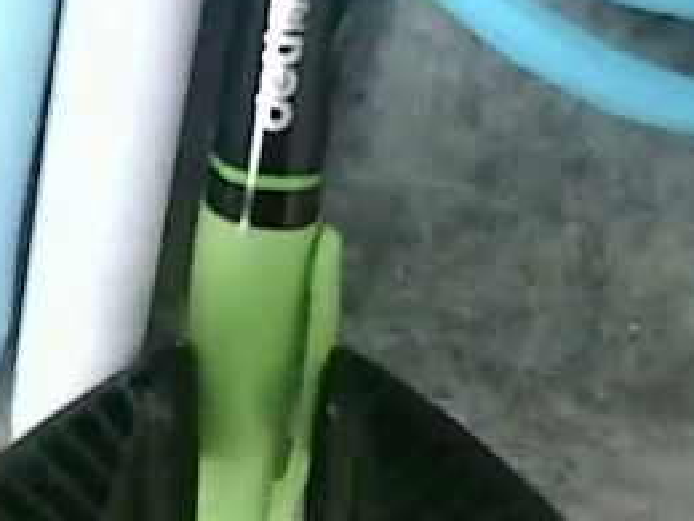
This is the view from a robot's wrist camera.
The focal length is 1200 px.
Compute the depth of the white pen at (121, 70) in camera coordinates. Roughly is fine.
Roughly 11 cm.
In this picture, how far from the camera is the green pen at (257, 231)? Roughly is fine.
Roughly 11 cm.
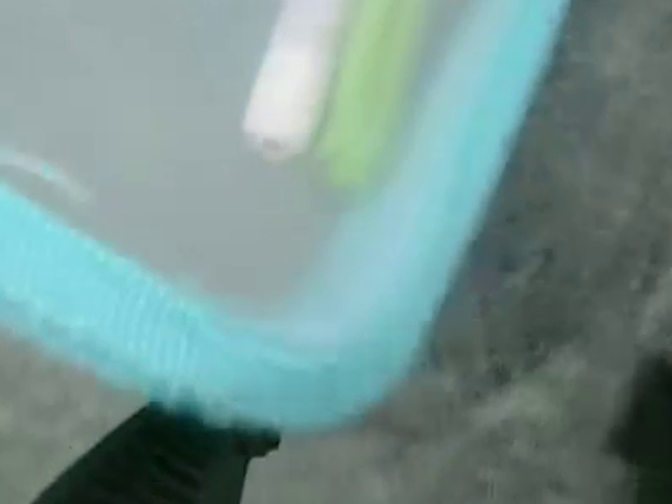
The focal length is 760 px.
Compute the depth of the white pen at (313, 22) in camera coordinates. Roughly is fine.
Roughly 16 cm.
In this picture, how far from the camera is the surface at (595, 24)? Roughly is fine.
Roughly 19 cm.
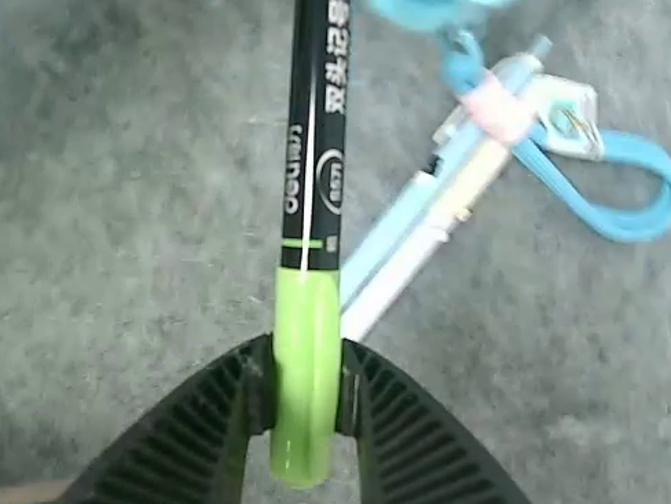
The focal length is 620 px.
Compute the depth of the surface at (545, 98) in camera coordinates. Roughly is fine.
Roughly 25 cm.
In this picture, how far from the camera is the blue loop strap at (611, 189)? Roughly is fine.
Roughly 26 cm.
